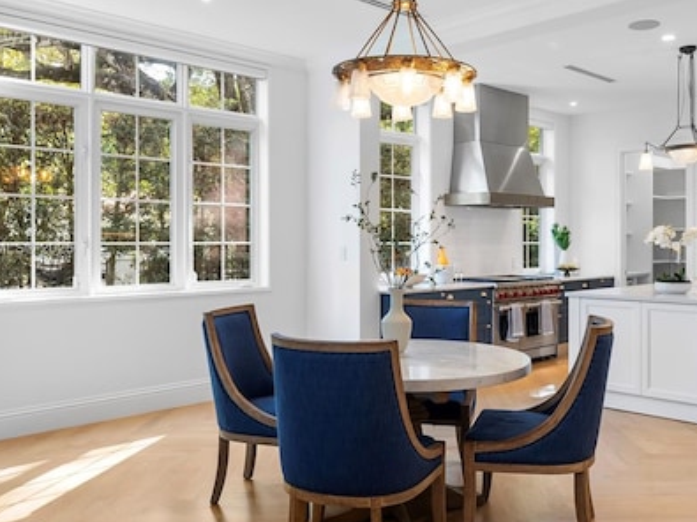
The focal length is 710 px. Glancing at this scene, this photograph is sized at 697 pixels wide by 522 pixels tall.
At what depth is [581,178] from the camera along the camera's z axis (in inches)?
328

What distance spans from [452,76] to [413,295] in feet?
9.53

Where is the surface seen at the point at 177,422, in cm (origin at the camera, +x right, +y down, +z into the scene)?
(-115, 110, 497)

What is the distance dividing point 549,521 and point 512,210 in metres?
4.95

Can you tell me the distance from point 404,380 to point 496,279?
439 centimetres

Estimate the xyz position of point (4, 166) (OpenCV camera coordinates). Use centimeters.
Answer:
(-218, -60, 473)

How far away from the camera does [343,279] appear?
19.2ft

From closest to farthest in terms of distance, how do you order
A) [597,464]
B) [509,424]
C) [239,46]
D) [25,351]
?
[509,424] < [597,464] < [25,351] < [239,46]

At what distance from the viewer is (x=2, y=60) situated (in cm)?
474

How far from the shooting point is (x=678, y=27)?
481 cm

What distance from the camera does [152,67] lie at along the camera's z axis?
5414 millimetres

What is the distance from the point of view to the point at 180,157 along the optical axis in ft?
18.1

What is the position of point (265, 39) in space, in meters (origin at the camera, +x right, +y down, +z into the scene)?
(-0.63, -1.70, 5.48)

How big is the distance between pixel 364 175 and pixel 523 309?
6.86ft

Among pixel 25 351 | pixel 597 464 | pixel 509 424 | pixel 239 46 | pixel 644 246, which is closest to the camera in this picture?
pixel 509 424

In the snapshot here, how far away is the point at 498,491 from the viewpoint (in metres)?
3.47

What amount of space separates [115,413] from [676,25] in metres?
4.77

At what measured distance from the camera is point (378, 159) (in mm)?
5883

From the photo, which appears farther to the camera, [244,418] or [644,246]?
[644,246]

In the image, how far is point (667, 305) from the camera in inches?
184

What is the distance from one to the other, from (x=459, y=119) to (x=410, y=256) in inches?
60.7

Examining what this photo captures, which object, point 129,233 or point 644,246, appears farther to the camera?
point 644,246
